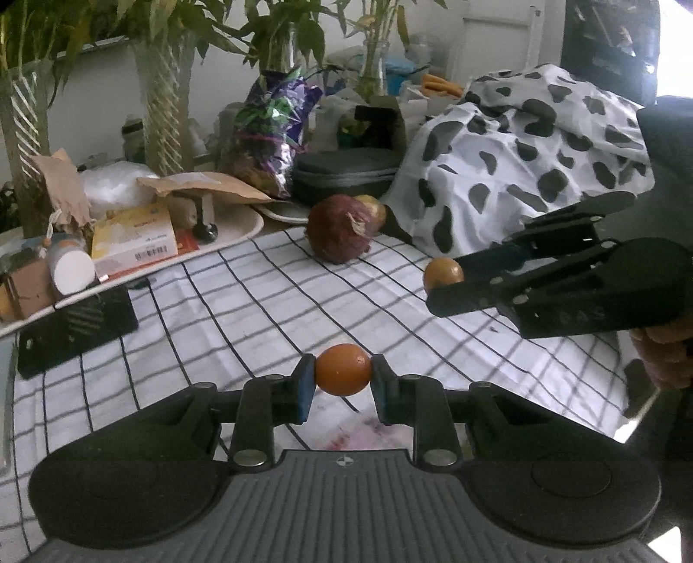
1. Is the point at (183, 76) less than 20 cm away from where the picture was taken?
No
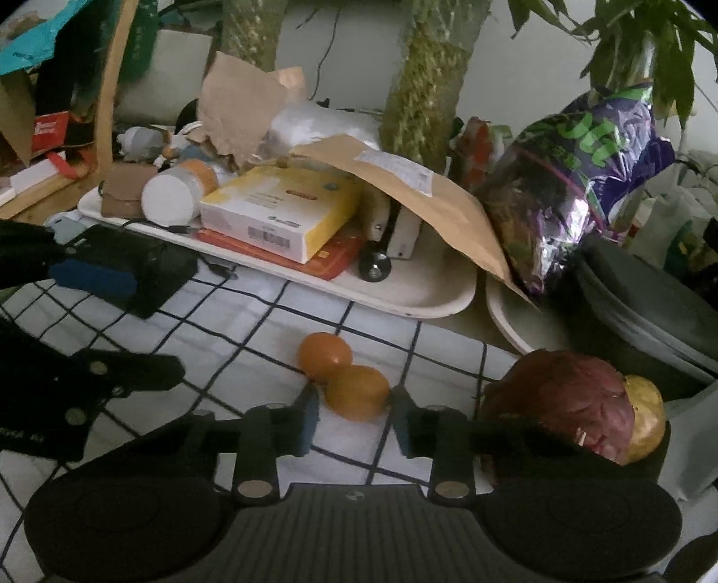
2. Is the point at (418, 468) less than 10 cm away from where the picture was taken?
No
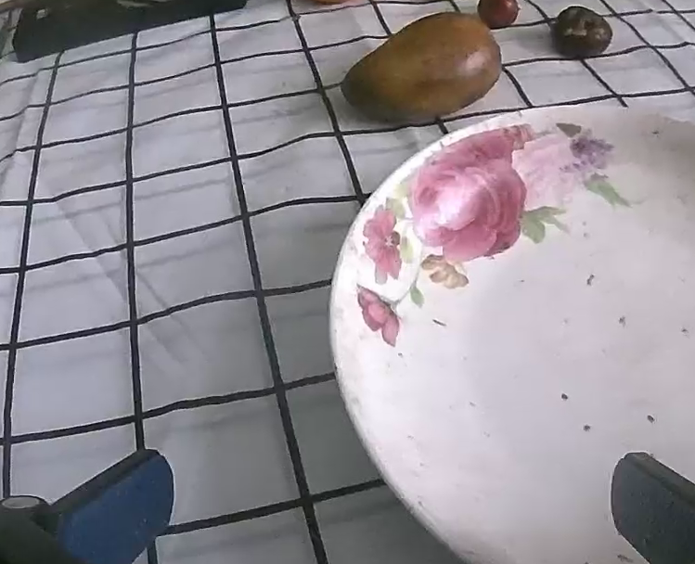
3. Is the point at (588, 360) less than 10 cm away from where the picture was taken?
No
